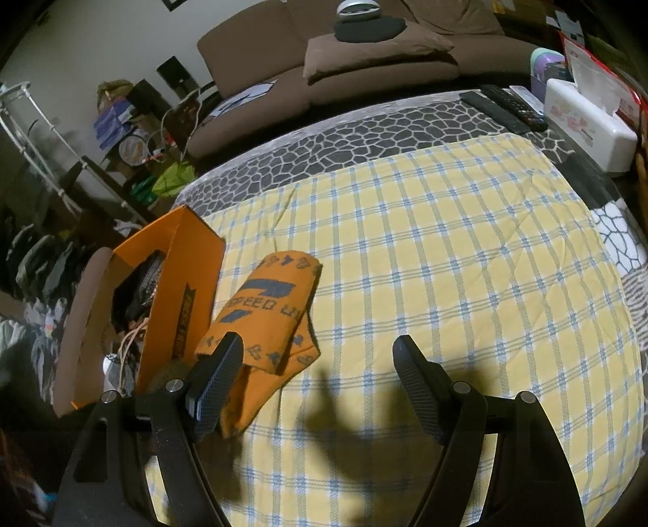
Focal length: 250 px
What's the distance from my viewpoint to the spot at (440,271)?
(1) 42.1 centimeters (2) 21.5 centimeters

2

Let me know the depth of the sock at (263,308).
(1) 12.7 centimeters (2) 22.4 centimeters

2

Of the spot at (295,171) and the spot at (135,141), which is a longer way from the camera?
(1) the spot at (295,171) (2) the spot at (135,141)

2

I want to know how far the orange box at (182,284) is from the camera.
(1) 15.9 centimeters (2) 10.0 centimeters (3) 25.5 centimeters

3

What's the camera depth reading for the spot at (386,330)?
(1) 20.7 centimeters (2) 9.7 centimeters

1

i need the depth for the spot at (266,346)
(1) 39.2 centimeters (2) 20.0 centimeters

2

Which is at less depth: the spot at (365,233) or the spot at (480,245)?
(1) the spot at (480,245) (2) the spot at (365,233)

1

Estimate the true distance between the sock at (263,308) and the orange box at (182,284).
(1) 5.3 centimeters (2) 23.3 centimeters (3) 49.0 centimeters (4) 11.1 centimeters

4

